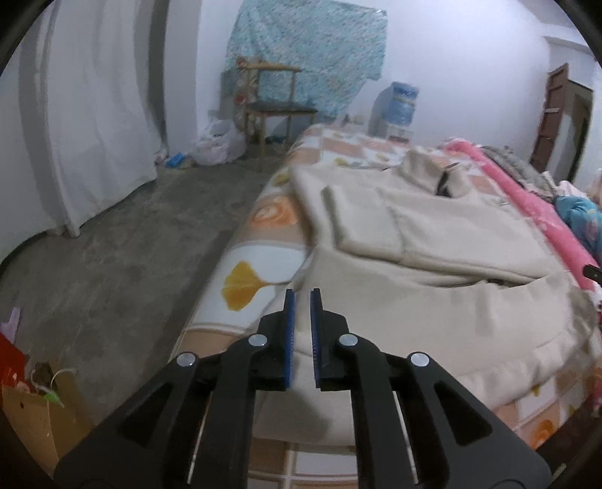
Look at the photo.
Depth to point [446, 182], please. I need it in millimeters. About 337 millimeters.
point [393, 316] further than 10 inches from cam No
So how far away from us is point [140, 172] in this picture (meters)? Estimated at 1.067 meters.
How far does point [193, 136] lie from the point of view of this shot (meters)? Estimated at 1.425 meters.
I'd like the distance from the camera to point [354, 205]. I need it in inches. It's 9.4 inches away.
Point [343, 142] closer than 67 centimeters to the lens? Yes
